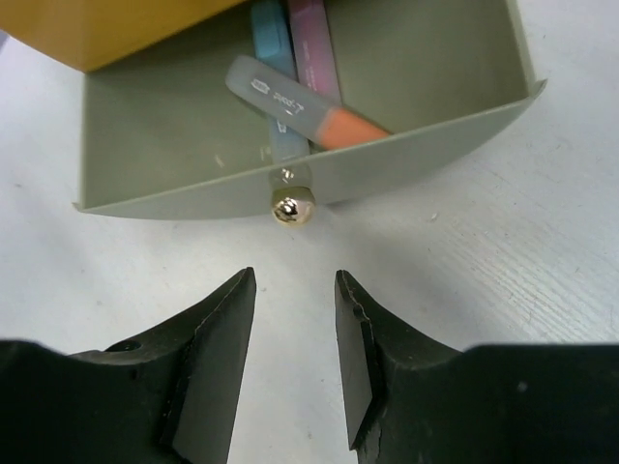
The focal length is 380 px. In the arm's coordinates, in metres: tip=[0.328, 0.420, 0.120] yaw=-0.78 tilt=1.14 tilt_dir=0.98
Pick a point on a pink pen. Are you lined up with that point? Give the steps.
Pink pen: at (316, 72)
Spot straight below the gripper: (356, 295)
Gap right in the picture ≈ -0.011 m
Gap up in the picture ≈ 0.132 m
Picture right, in the arm's axes = (cos(yaw), sin(yaw)) = (cos(-0.78), sin(-0.78)) = (0.711, -0.703)
Picture up, in the arm's axes = (-sin(yaw), cos(yaw)) = (0.703, 0.711)
Move = gap right × picture right + gap up × picture up = -0.011 × (0.711, -0.703) + 0.132 × (0.703, 0.711) = (0.085, 0.102) m
New position = tip + move = (0.328, 0.420) + (0.085, 0.102) = (0.413, 0.522) m
Distance to move = √(0.085² + 0.102²) = 0.133 m
Lined up (within 0.02 m)? 0.133 ≥ 0.02, so no
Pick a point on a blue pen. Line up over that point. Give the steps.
Blue pen: at (272, 38)
Spot straight below the gripper: (356, 295)
Gap right in the picture ≈ -0.037 m
Gap up in the picture ≈ 0.156 m
Picture right, in the arm's axes = (cos(yaw), sin(yaw)) = (cos(-0.78), sin(-0.78)) = (0.711, -0.703)
Picture up, in the arm's axes = (-sin(yaw), cos(yaw)) = (0.703, 0.711)
Move = gap right × picture right + gap up × picture up = -0.037 × (0.711, -0.703) + 0.156 × (0.703, 0.711) = (0.083, 0.137) m
New position = tip + move = (0.328, 0.420) + (0.083, 0.137) = (0.411, 0.557) m
Distance to move = √(0.083² + 0.137²) = 0.160 m
Lined up before moving (within 0.02 m)? 0.160 ≥ 0.02, so no
